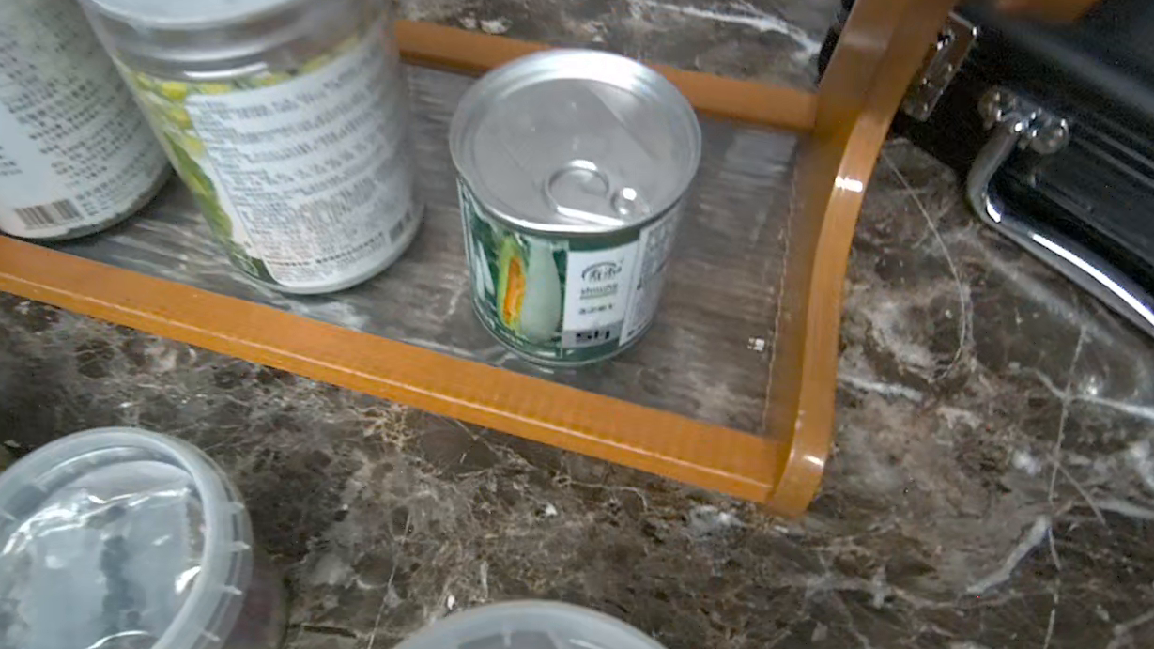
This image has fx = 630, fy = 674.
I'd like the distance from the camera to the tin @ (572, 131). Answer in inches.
Approximately 7.6 in

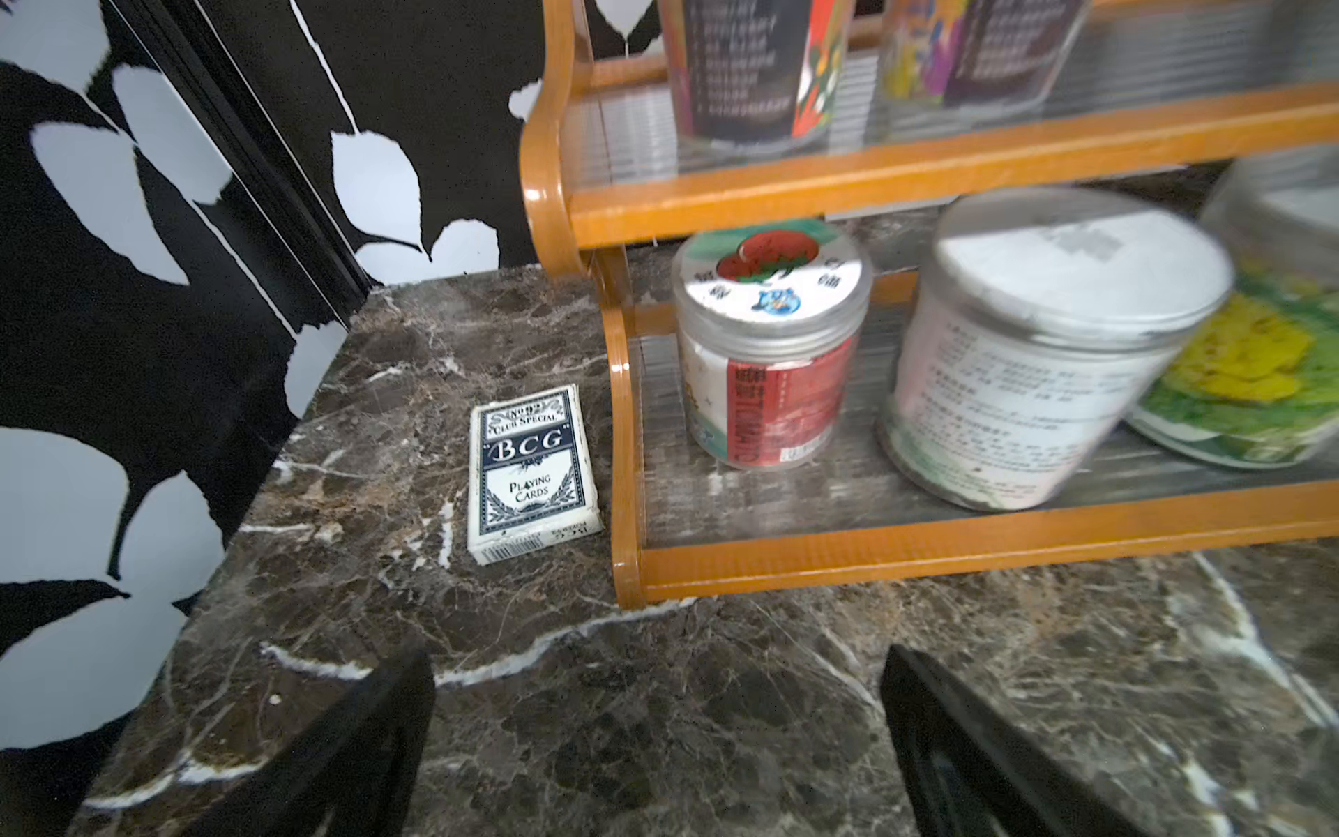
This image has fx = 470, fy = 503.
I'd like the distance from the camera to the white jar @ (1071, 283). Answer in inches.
Approximately 5.9 in

